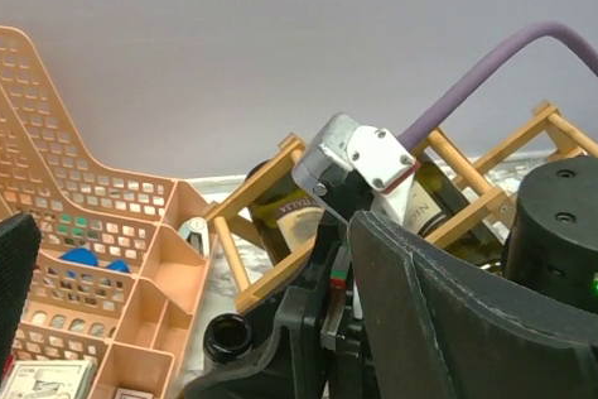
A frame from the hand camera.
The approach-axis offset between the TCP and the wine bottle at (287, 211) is 22cm.
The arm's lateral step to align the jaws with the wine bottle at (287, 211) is 7cm to the right.
